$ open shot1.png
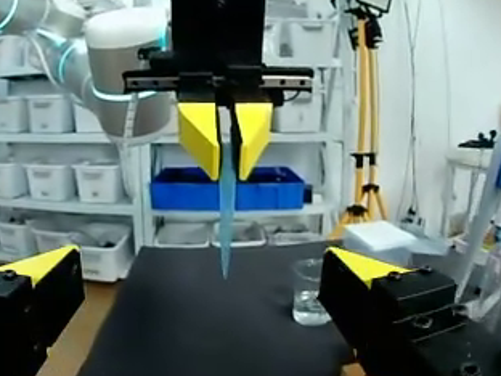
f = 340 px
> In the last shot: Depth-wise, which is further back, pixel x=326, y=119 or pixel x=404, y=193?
pixel x=404, y=193
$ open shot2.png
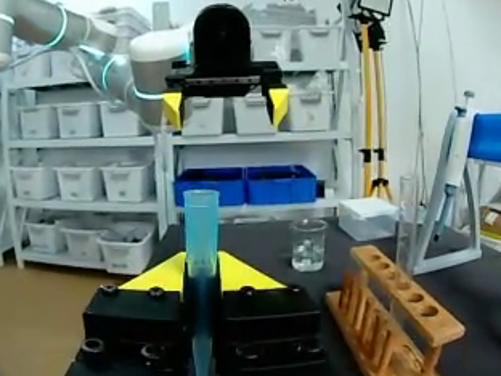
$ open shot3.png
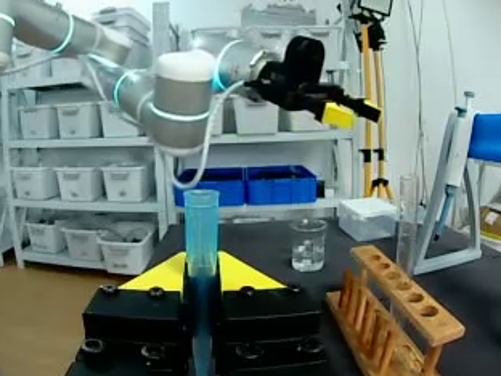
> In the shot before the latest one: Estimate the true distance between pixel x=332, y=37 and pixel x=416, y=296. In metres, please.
1.92
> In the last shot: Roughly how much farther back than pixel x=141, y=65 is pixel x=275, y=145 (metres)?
0.49
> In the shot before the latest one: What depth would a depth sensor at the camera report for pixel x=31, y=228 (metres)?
2.09
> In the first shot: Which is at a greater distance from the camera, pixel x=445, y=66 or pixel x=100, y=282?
pixel x=445, y=66
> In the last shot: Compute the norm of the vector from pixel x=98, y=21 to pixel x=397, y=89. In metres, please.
2.31
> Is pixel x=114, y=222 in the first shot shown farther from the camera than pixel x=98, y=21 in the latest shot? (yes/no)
Yes.
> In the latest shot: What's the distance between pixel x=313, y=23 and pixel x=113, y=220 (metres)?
2.14
